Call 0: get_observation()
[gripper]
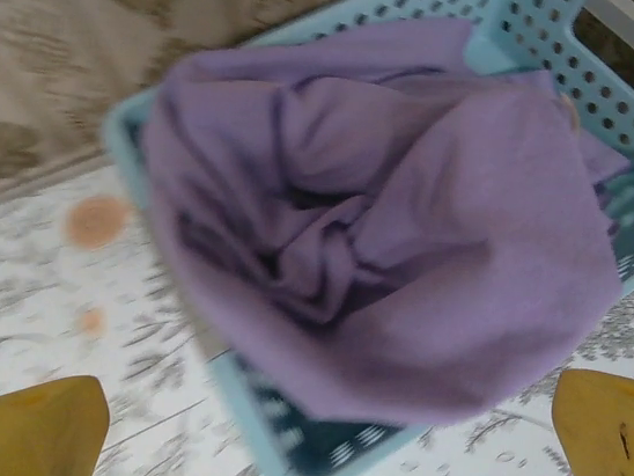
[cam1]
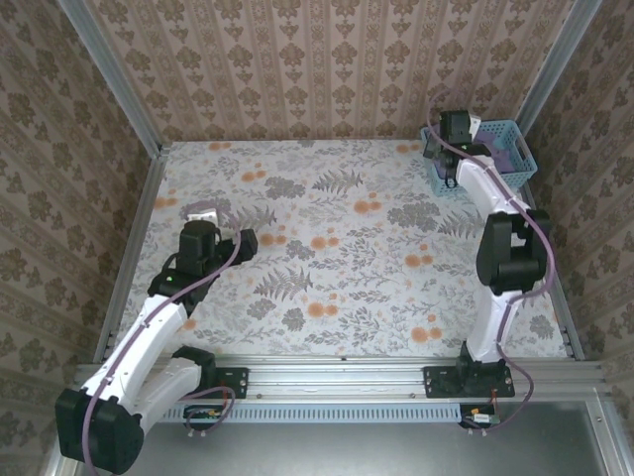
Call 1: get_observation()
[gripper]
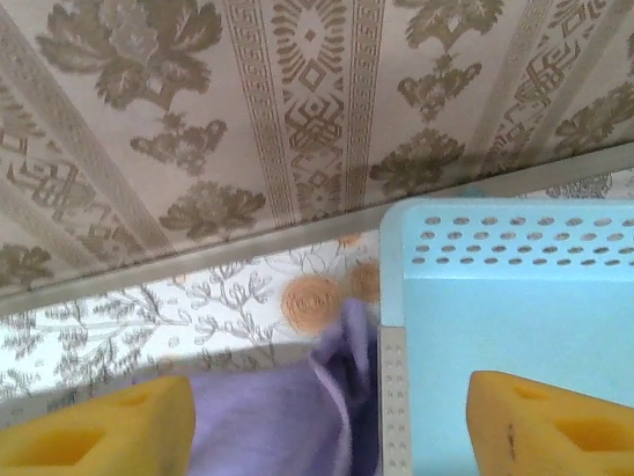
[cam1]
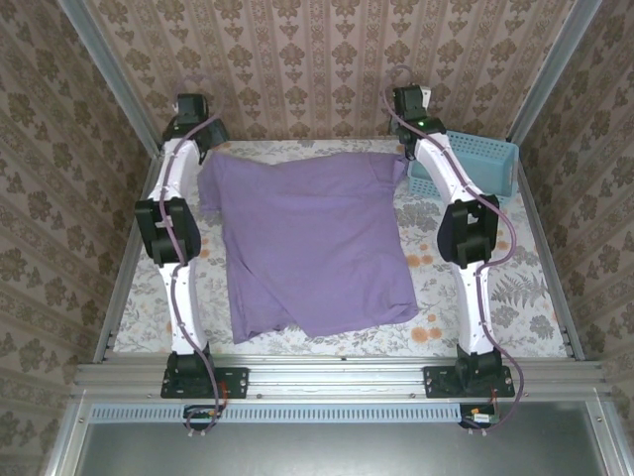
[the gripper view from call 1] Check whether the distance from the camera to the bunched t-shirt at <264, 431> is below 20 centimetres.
no
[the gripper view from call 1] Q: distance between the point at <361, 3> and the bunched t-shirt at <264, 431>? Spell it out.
twenty-two centimetres
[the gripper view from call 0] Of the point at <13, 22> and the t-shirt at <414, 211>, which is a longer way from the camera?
the point at <13, 22>
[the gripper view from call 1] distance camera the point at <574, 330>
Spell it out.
twenty-seven centimetres
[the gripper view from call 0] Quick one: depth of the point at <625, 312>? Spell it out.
twenty-seven centimetres
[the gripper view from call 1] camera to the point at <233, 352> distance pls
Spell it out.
twenty-eight centimetres
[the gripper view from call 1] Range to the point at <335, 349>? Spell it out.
twenty-seven centimetres
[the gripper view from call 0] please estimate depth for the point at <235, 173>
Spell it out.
twenty-one centimetres
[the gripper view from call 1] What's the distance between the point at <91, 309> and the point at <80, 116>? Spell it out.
fourteen centimetres
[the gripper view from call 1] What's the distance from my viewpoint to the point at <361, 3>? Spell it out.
nineteen centimetres
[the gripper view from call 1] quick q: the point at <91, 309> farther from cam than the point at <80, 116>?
yes
